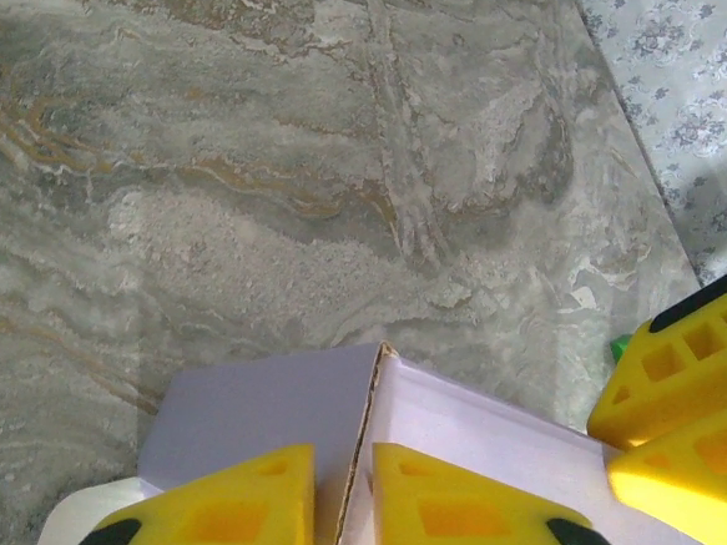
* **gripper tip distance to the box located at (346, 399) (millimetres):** 14
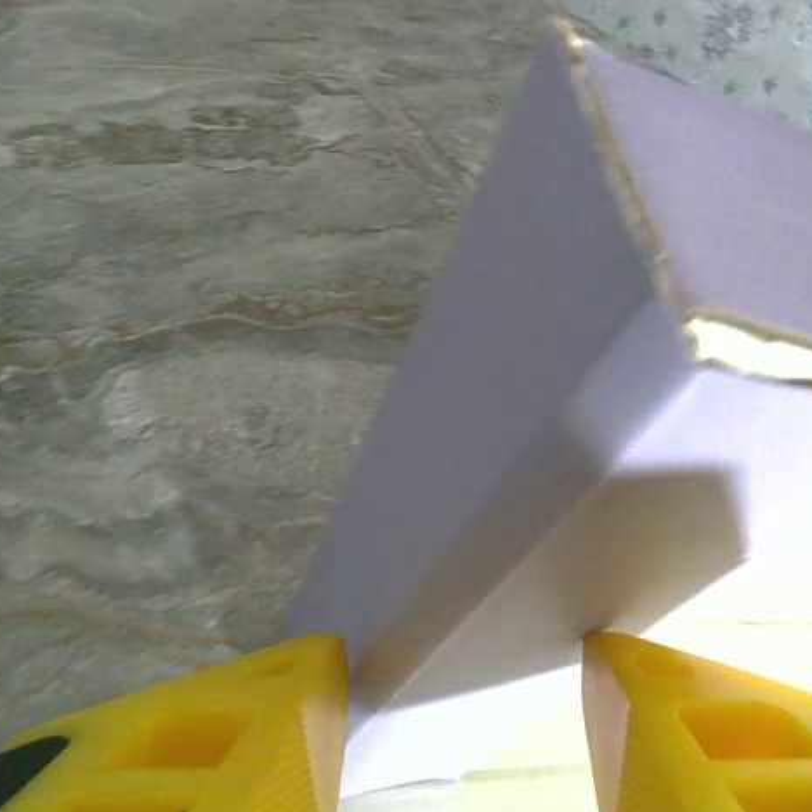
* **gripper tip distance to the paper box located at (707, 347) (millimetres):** 63
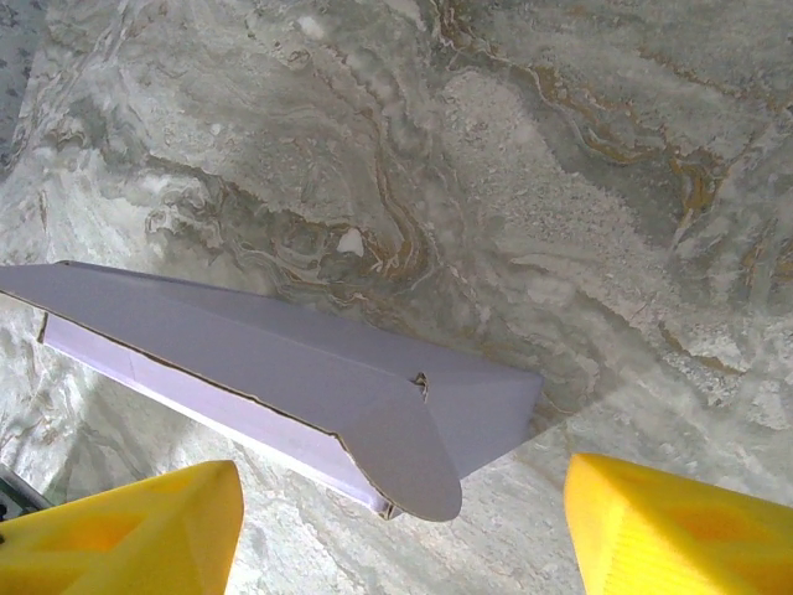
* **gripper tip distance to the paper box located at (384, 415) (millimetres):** 28
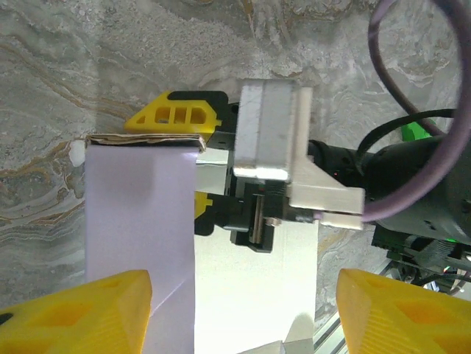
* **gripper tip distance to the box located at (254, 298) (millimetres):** 217
